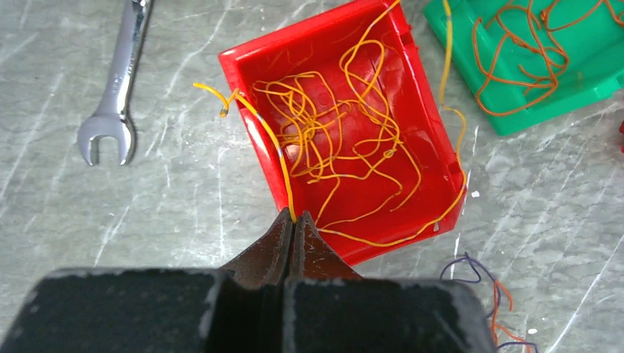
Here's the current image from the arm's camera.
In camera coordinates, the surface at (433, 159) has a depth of 22.0 centimeters.
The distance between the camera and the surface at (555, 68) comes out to 27.3 centimeters.
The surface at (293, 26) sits 20.0 centimeters from the camera.
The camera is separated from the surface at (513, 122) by 24.1 centimeters.
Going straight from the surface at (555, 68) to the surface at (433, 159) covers 16.2 centimeters.
